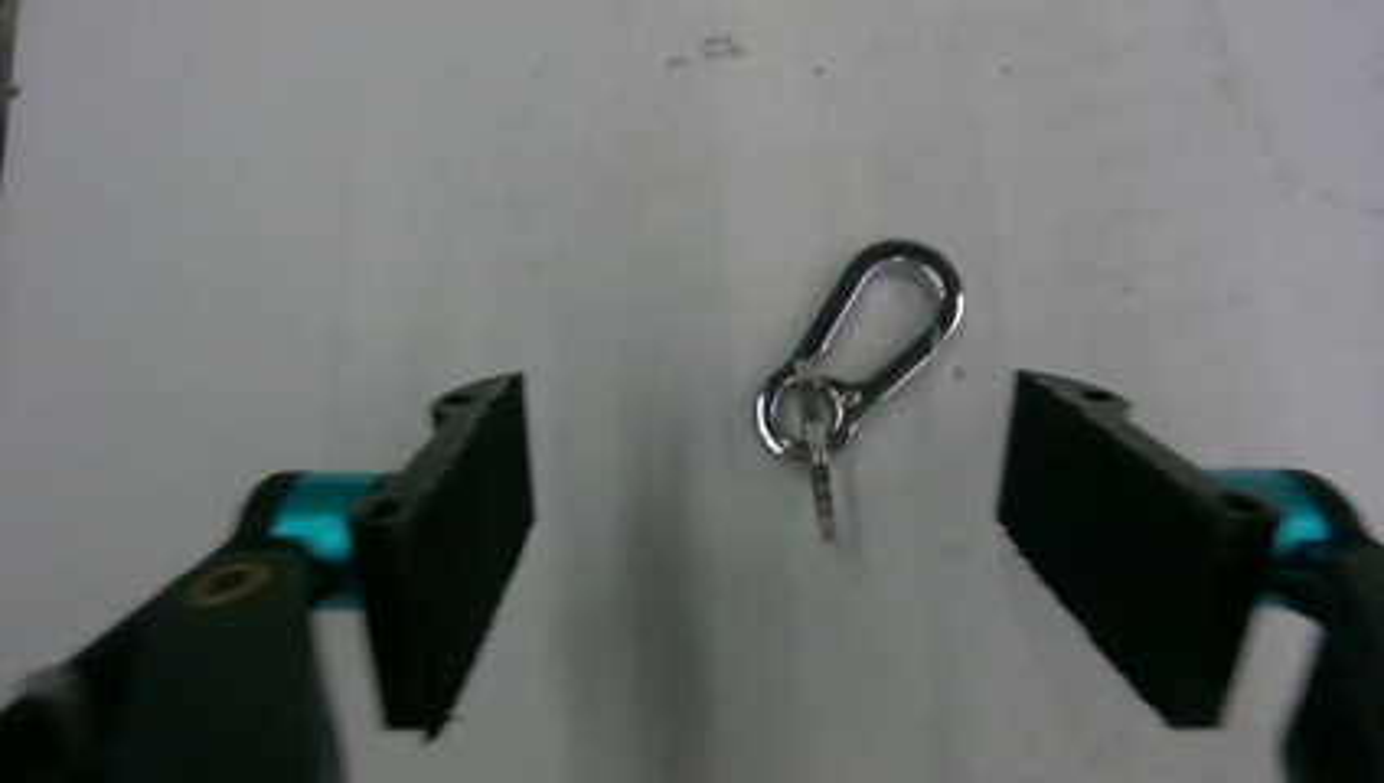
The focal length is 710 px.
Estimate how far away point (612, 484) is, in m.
0.133
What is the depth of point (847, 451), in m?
0.130
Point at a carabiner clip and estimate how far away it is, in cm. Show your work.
Position in the image: (853, 399)
Edges: (773, 452), (938, 254)
Size in the image = √((938 − 773)² + (452 − 254)²) = 258 px
True size ≈ 4.9 cm
Distance = focal length × true size / size in the image = 710 × 4.9 / 258 = 13.5 cm
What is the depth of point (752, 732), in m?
0.122
